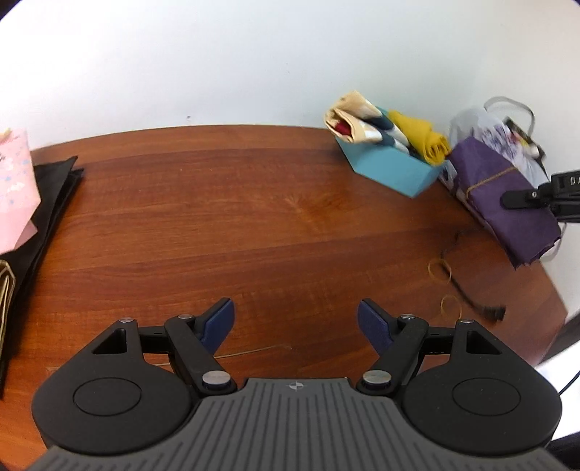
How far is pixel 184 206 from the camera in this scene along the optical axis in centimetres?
35.5

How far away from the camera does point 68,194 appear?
1.003 feet

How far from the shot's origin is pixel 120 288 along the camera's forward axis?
0.255 meters

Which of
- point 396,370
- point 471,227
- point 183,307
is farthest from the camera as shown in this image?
point 471,227

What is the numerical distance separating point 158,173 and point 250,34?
30.3cm

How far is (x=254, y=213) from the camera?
379 mm

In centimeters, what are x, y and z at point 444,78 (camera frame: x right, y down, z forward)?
(39.2, -42.2, 56.7)

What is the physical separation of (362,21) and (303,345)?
1.916 feet

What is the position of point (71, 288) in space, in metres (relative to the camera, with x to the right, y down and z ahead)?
(-0.259, 0.059, 0.233)

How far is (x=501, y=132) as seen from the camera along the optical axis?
383 mm

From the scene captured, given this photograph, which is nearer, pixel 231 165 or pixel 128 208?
pixel 128 208

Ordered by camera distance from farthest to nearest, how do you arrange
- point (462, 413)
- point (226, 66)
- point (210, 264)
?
1. point (226, 66)
2. point (210, 264)
3. point (462, 413)

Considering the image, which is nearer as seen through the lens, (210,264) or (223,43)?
(210,264)

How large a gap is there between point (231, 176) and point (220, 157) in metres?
0.059

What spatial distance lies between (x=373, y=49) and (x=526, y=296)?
619 mm

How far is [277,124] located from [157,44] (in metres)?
0.313

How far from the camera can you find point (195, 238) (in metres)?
0.325

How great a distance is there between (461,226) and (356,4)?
50.6 centimetres

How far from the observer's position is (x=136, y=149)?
1.362ft

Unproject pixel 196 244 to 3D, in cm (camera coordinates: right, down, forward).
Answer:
(-12.3, 0.9, 32.0)

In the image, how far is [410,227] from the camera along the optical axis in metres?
0.449

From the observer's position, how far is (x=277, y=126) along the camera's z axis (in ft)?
1.861

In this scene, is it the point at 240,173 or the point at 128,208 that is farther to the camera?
the point at 240,173
